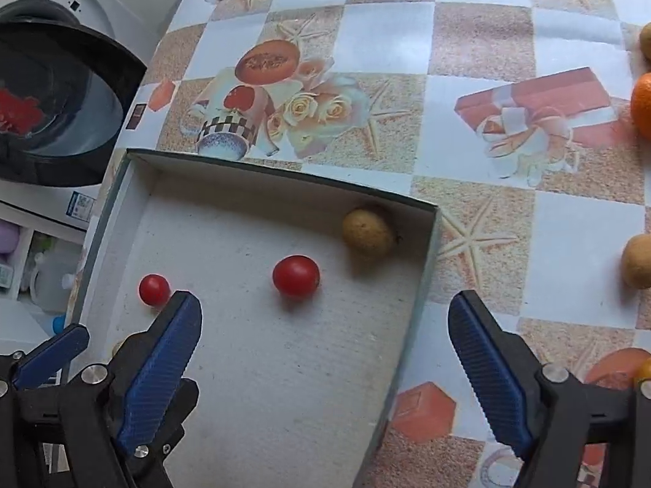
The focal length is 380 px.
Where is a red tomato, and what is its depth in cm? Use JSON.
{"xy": [296, 272], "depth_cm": 17.9}
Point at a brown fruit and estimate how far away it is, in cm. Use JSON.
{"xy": [645, 259], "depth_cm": 12.2}
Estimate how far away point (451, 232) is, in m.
0.18
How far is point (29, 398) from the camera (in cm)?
6.0
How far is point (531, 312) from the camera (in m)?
0.15
